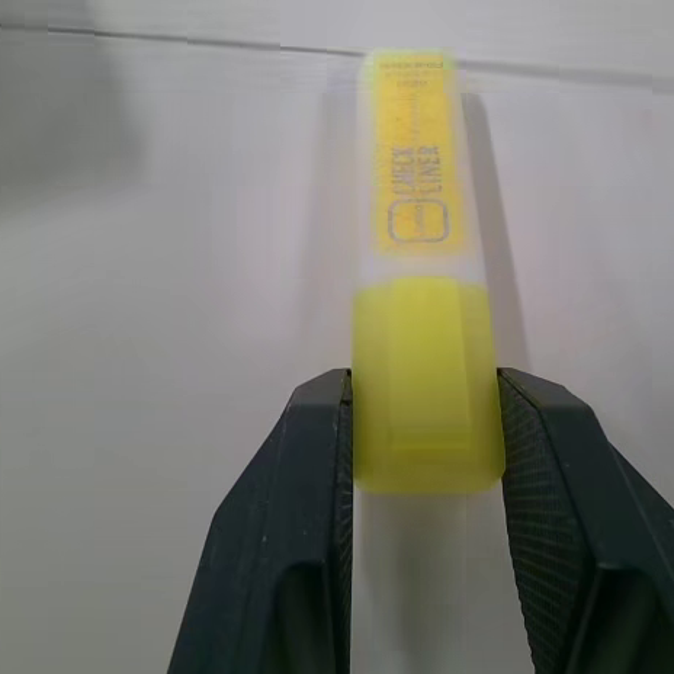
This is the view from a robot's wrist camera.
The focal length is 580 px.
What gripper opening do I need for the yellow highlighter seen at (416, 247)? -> About 22 mm.
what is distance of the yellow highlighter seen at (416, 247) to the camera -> 102 mm from the camera.
